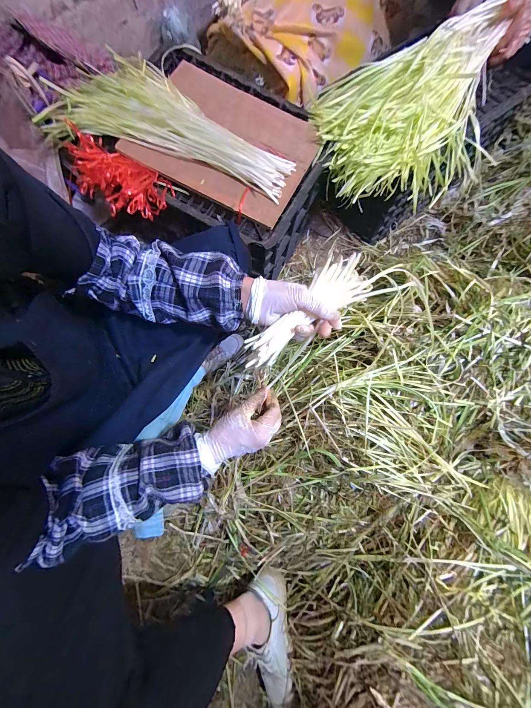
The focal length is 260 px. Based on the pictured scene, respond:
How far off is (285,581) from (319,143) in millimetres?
1017

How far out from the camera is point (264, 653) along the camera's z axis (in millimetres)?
516

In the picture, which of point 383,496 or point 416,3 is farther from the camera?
point 416,3

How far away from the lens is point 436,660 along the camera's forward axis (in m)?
0.428

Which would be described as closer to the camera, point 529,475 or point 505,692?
point 505,692

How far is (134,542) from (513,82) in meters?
1.530

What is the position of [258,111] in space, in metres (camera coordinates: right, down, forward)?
(-0.015, -0.554, 0.591)

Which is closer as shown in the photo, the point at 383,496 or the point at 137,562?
the point at 383,496

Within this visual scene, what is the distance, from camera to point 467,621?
1.480 ft

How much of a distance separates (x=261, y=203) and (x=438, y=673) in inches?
35.30

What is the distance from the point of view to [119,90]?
0.561m

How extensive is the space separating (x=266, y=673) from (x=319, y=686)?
13.1 centimetres

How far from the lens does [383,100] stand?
56.0cm

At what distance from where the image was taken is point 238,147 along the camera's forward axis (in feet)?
1.762

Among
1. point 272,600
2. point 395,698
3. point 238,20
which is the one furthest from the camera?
point 238,20

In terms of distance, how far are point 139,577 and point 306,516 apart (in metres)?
0.473

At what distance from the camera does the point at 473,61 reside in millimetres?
658

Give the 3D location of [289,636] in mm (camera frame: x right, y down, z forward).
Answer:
(53, 633, 580)

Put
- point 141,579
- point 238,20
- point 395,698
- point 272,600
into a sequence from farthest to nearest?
point 238,20 > point 141,579 > point 272,600 > point 395,698

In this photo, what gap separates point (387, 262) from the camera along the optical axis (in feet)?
2.616

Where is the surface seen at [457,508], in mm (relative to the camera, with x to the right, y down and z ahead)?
(413, 332, 555)

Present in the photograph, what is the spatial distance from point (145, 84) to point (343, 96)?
17.42 inches

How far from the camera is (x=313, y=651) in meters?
0.518
